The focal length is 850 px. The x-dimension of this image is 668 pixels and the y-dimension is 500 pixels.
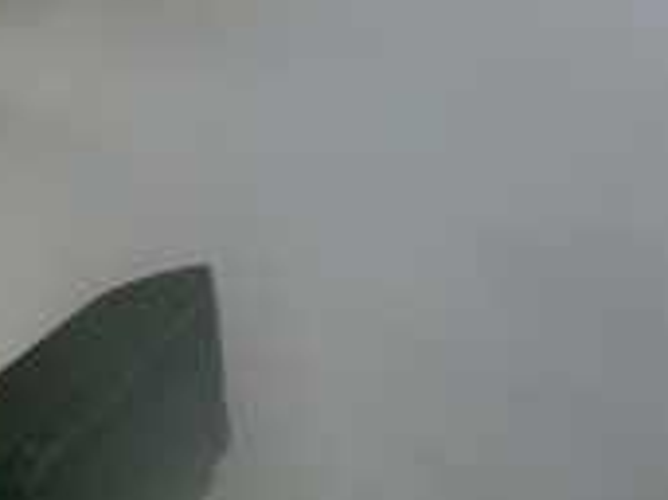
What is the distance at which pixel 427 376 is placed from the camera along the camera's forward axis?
7.70 inches

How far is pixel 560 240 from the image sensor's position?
219 mm

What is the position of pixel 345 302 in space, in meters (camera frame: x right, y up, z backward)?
(0.004, -0.013, -0.216)

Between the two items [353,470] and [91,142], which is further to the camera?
[91,142]

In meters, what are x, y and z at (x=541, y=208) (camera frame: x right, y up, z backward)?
(0.057, 0.011, -0.228)

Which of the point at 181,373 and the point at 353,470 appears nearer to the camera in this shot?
the point at 181,373

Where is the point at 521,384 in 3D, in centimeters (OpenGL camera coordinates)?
(4.3, -3.1, -19.0)

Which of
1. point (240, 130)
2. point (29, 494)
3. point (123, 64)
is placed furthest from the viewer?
point (123, 64)

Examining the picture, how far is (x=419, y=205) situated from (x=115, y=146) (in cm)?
9.8

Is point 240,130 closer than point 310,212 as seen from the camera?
No

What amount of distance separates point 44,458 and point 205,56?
0.25 metres

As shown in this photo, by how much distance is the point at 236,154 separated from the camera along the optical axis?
0.26 meters

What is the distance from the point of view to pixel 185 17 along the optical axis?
32.6 cm

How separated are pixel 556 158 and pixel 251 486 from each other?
125 mm

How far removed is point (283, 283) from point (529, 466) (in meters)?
0.08

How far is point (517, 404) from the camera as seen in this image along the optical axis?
0.19 meters

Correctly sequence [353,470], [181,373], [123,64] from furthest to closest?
[123,64] → [353,470] → [181,373]

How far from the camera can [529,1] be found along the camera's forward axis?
1.001 ft

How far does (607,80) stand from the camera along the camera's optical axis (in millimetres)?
265

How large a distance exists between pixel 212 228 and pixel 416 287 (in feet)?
0.20

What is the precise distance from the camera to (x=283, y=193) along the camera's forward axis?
24.9 centimetres

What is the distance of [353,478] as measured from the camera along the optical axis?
0.594 ft

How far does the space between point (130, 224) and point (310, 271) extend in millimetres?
55
